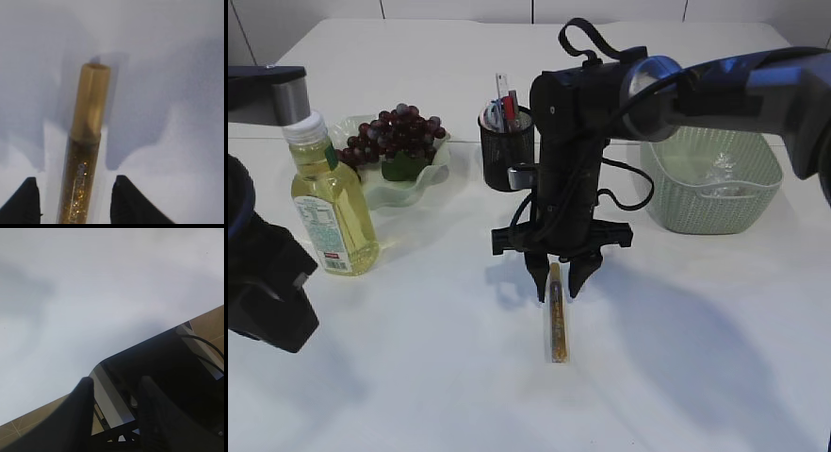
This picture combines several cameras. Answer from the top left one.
Estimate how much forward motion is left before the fingertips come level with the tube seen at (80, 171). 0.6 centimetres more.
What's the sideways correction so the jaws line up with the tube seen at (80, 171)? About 0.3 centimetres to the right.
